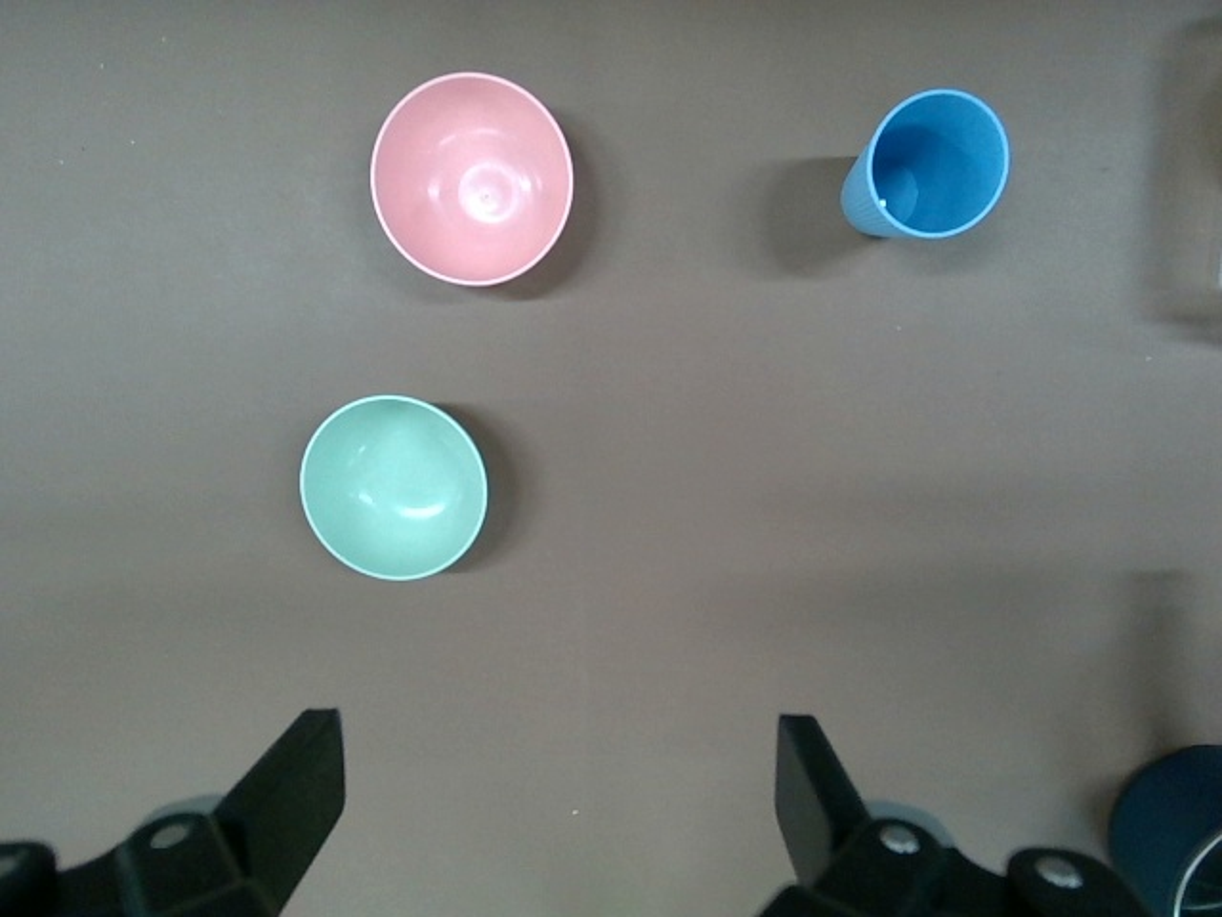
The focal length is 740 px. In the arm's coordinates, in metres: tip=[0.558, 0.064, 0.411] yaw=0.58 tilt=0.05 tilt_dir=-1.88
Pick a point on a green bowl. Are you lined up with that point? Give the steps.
Green bowl: at (392, 469)
Going straight down, the gripper lands at: (617, 459)
Gap right in the picture: about -0.177 m
Gap up in the picture: about -0.005 m
Picture right, in the arm's axes = (cos(yaw), sin(yaw)) = (cos(0.58), sin(0.58)) = (0.836, 0.548)
Picture up, in the arm's axes = (-sin(yaw), cos(yaw)) = (-0.548, 0.836)
Move = gap right * picture right + gap up * picture up = -0.177 * (0.836, 0.548) + (-0.005) * (-0.548, 0.836) = (-0.145, -0.101) m
New position = tip + move = (0.558, 0.064) + (-0.145, -0.101) = (0.413, -0.037) m
Distance to move = sqrt((-0.145)^2 + (-0.101)^2) = 0.177 m
Lined up (within 0.02 m)? 0.177 >= 0.02, so no
